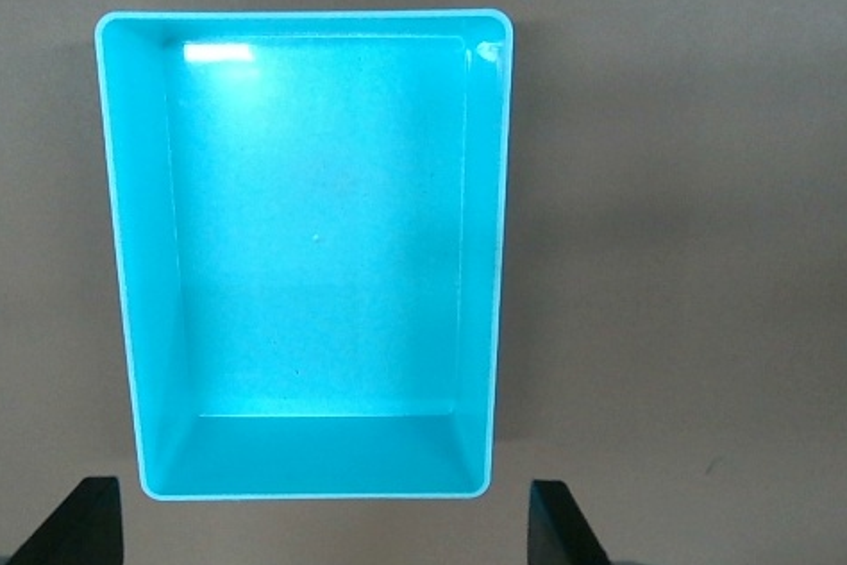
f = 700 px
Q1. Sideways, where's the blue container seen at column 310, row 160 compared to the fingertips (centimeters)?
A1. 3.4 left

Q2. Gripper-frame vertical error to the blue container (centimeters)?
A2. 10.4 up

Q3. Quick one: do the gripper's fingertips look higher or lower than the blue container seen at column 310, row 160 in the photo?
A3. lower

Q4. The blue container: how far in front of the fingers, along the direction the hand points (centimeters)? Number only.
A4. 36.5

